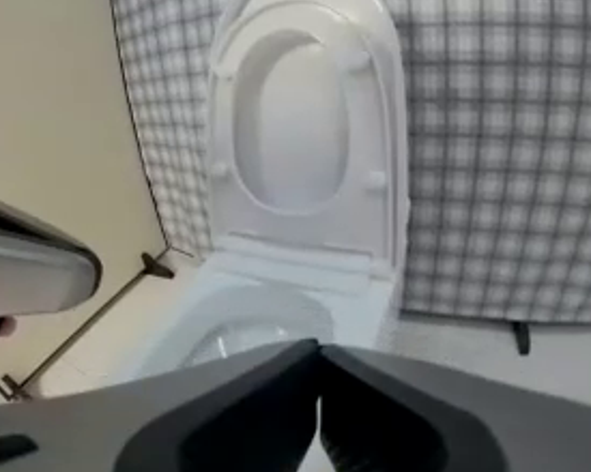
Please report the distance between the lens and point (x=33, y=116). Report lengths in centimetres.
The depth of point (x=33, y=116) is 81cm.

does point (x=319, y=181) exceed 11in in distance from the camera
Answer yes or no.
yes

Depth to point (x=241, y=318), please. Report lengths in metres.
In camera coordinates, point (x=241, y=318) has a depth of 0.65m.

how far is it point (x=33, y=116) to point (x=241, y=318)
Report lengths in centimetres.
The vector from point (x=33, y=116) to point (x=241, y=318) has a length of 89cm.

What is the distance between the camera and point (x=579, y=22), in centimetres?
Point (x=579, y=22) appears at a camera distance of 41cm.

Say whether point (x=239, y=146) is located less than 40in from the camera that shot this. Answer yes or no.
yes

